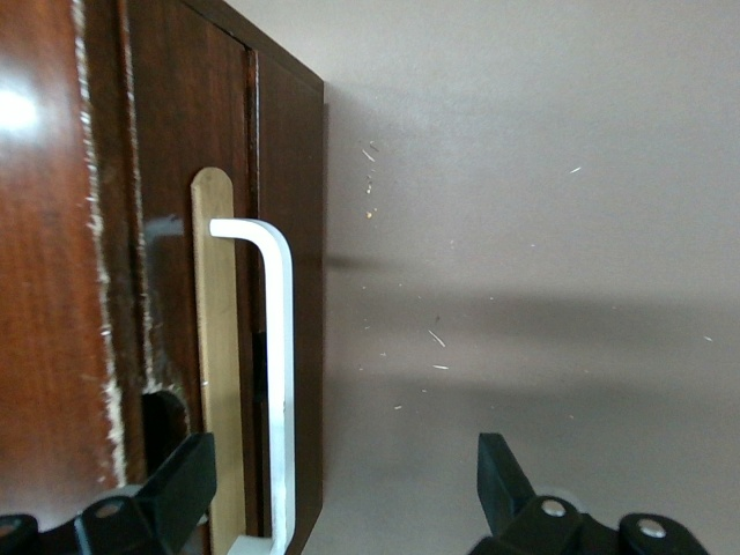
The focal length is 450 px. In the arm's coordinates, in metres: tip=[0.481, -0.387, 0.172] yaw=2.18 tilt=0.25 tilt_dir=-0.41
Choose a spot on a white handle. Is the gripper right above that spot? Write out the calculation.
White handle: pixel (258, 231)
Spot straight below the gripper: (410, 313)
Gap right in the picture ≈ -0.041 m
Gap up in the picture ≈ 0.077 m
Picture right, in the arm's axes = (cos(yaw), sin(yaw)) = (cos(2.18), sin(2.18)) = (-0.572, 0.820)
Picture up, in the arm's axes = (-sin(yaw), cos(yaw)) = (-0.820, -0.572)
Move = gap right * picture right + gap up * picture up = -0.041 * (-0.572, 0.820) + 0.077 * (-0.820, -0.572) = (-0.040, -0.078) m
Target = tip + move = (0.481, -0.387) + (-0.040, -0.078) = (0.441, -0.465) m
Distance to move = sqrt((-0.040)^2 + (-0.078)^2) = 0.088 m
Lined up (within 0.02 m)? 0.088 >= 0.02, so no
